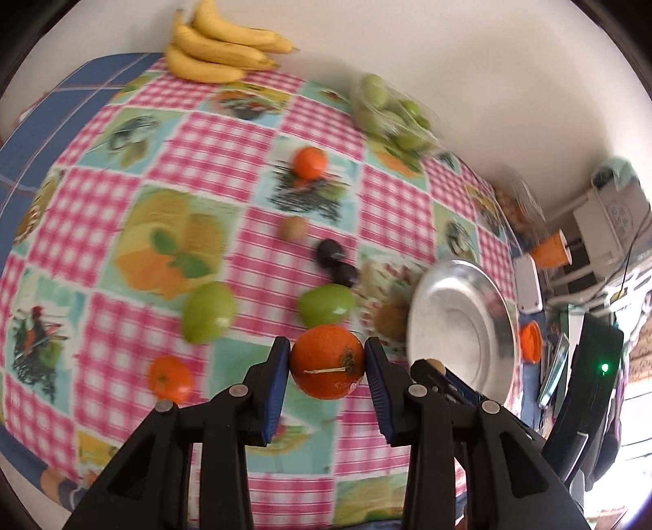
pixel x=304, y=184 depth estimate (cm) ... 27.2
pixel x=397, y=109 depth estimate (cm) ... 33.4
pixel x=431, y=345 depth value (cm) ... 27.0
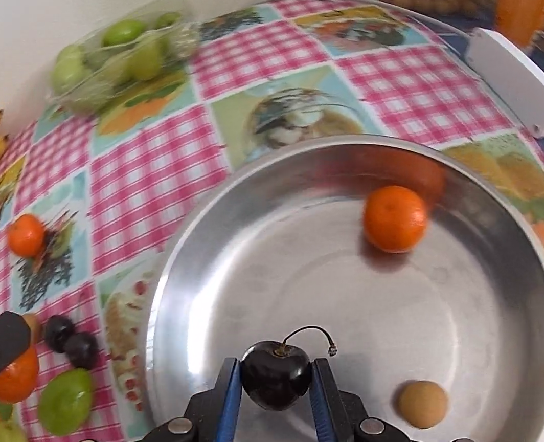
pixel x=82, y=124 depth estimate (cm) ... 31.6
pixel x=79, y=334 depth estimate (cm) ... 17.4
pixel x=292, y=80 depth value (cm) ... 26.2
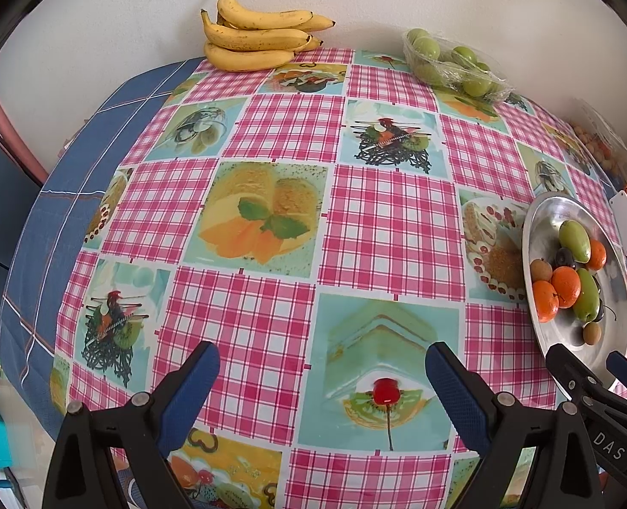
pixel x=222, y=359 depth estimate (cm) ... 17.8
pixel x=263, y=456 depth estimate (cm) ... 14.5
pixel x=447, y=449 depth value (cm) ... 13.8
